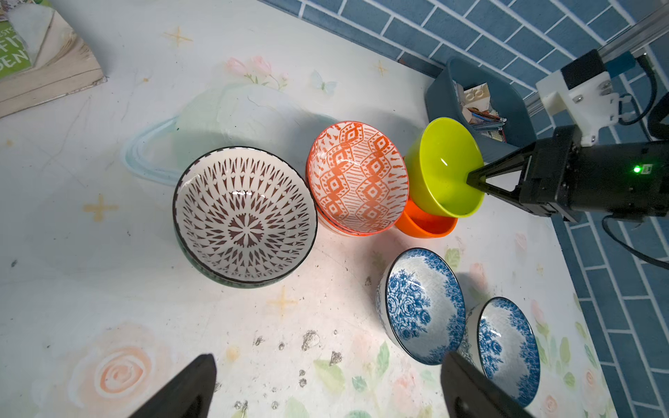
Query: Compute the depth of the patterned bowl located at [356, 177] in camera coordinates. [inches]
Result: Its depth is about 12 inches.
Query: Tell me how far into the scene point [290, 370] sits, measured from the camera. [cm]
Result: That's 24 centimeters.
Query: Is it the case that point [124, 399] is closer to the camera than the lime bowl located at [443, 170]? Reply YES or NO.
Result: YES.
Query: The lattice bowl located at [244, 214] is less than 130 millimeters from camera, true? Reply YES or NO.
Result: NO.
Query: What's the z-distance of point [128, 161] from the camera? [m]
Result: 0.23 meters.
